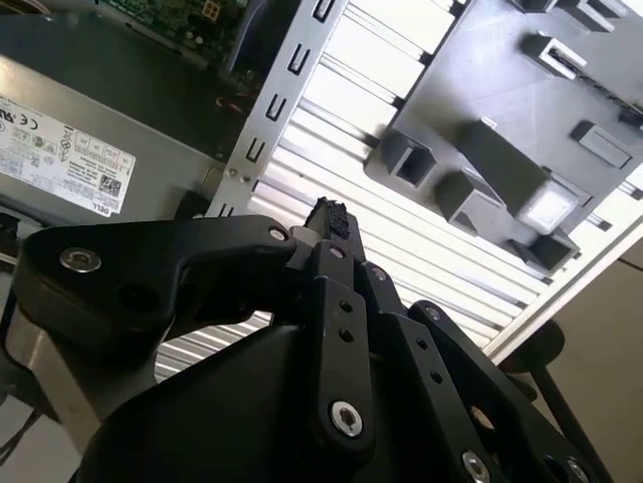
Input: Tell me if pixel (228, 236) is farther away than pixel (568, 413).
Output: No
Input: What's the length of the vector from pixel (303, 190) to pixel (44, 283), in cm? Tell me briefly.
Output: approx 32.3 cm
Input: What's the camera depth reading for pixel (231, 171), in cm? Tell me briefly.
Output: It's roughly 18.9 cm from the lens.
Input: I'm wondering how far pixel (620, 307) is from pixel (229, 425). Answer in cm. Tell me briefly.
Output: Just about 189.6 cm.
